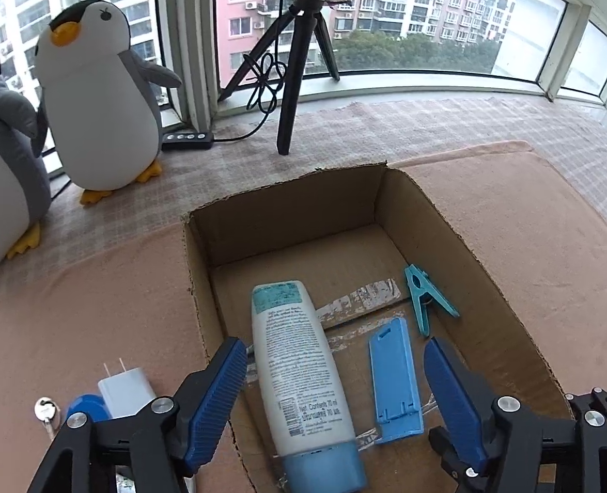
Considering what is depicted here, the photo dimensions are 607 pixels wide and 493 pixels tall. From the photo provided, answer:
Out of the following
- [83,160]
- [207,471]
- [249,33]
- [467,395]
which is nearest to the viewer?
[467,395]

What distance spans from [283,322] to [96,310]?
163mm

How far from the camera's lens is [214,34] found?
324 mm

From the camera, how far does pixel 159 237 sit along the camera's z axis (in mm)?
264

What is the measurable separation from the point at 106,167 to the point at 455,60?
2.061ft

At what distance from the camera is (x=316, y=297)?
0.23 meters

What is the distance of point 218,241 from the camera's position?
22.6 cm

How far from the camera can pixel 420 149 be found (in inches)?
14.44

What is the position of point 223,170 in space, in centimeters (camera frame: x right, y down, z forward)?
(-8.6, -8.1, 32.5)

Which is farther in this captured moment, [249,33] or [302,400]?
[249,33]

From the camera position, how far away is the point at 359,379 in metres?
0.19

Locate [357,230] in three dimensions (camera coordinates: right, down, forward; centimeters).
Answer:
(4.6, -1.4, 26.8)

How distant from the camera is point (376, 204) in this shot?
26.4 cm

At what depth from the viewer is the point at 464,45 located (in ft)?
1.58

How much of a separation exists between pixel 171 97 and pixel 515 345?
0.45m

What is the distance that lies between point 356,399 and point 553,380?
4.90 inches

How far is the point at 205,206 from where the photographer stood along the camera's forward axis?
0.20 meters

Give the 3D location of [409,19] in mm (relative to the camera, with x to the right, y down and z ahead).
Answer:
(166, -386, 414)

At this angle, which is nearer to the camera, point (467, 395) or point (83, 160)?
point (467, 395)

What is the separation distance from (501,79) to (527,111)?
5.04 inches

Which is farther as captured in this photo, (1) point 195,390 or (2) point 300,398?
(2) point 300,398

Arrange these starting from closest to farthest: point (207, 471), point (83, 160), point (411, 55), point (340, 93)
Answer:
point (207, 471), point (83, 160), point (340, 93), point (411, 55)

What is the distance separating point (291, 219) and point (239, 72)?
0.765 ft
